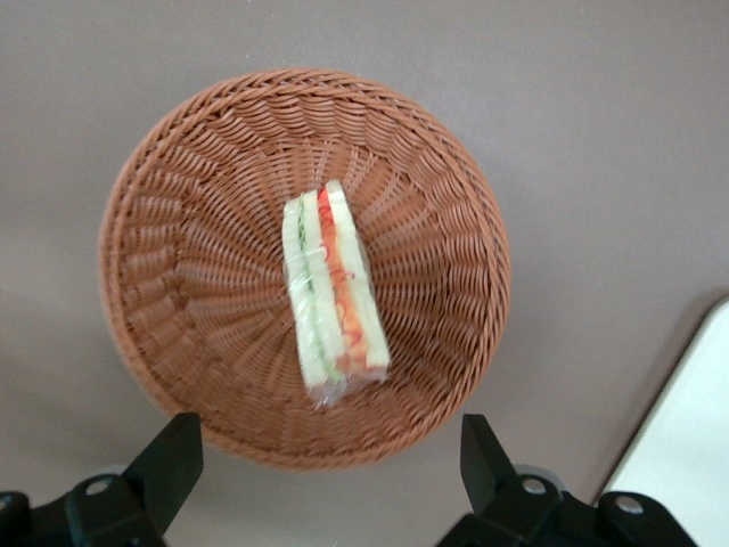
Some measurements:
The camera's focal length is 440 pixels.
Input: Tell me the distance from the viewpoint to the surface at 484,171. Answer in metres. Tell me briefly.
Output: In this image, the depth of the surface at 484,171 is roughly 0.341 m.
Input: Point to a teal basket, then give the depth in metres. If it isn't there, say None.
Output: None
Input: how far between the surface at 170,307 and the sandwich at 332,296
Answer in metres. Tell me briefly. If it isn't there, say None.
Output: The sandwich at 332,296 lies at a distance from the surface at 170,307 of about 0.164 m.
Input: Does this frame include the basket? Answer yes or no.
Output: yes
